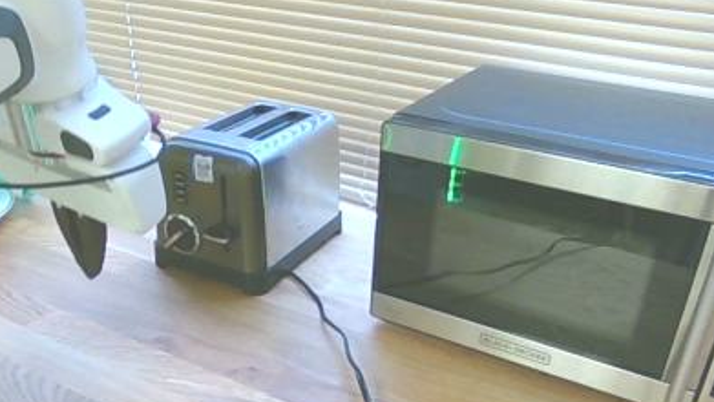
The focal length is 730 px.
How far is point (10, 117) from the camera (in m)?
0.590
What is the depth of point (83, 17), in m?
0.567
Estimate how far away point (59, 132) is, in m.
0.583
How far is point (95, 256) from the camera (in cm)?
72.5
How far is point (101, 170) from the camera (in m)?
0.598
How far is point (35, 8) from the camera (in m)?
0.529
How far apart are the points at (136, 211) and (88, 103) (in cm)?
9.5
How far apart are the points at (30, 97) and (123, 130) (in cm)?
7.4
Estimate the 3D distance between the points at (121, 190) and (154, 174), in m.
0.034
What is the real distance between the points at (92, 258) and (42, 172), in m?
0.101
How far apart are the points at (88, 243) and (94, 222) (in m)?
0.026
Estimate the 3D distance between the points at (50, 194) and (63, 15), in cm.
18.4
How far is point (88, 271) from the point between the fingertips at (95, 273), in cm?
1.7
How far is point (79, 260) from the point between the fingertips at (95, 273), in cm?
2.6
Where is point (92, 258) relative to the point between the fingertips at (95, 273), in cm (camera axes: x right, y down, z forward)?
0.6, -1.4, -3.2
